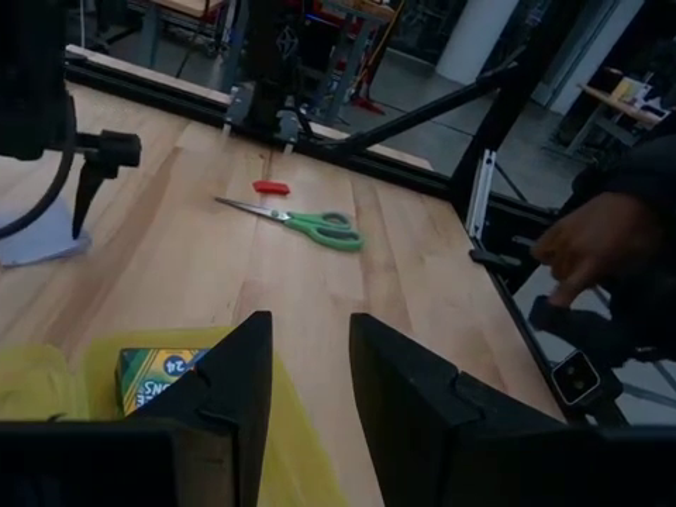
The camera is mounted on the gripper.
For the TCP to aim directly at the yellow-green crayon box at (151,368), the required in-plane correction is 9.1 centimeters left and 11.3 centimeters down.
